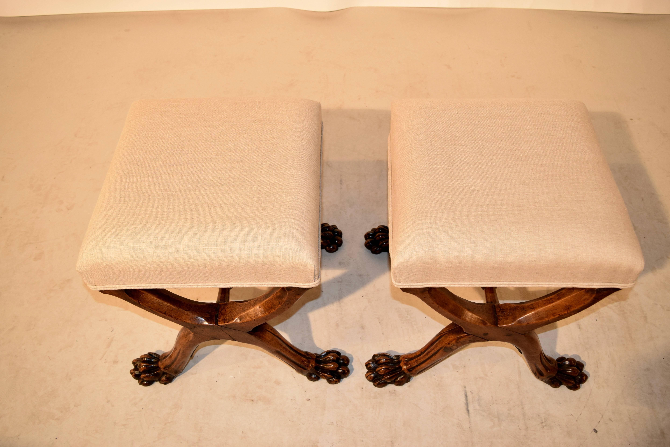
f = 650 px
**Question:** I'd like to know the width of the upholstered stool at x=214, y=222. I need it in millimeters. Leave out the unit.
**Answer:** 482

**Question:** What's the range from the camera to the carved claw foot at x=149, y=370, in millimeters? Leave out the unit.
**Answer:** 1561

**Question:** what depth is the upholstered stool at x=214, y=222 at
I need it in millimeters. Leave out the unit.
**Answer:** 1211

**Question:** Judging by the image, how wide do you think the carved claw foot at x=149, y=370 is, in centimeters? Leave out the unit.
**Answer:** 8.5

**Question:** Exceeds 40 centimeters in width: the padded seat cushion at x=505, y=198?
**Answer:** Yes

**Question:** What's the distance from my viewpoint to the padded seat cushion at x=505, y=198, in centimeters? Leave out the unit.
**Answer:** 122.2

